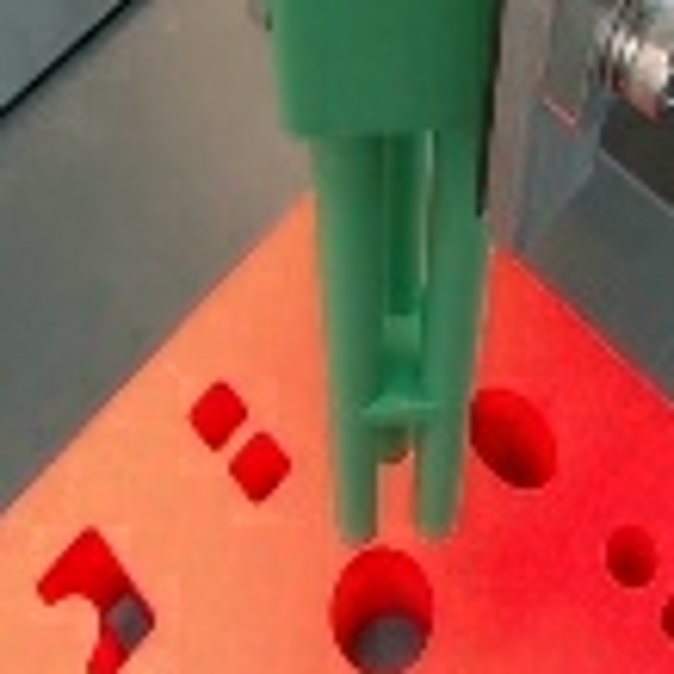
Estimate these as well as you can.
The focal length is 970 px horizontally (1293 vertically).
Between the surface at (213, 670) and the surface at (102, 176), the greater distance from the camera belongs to the surface at (102, 176).
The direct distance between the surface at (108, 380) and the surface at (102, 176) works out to 0.093 m.
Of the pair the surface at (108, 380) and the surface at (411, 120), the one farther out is the surface at (108, 380).
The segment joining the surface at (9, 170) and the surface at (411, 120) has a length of 0.409 m.
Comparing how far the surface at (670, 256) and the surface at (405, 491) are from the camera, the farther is the surface at (670, 256).
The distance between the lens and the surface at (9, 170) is 0.498 m.
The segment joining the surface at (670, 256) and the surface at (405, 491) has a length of 0.172 m.
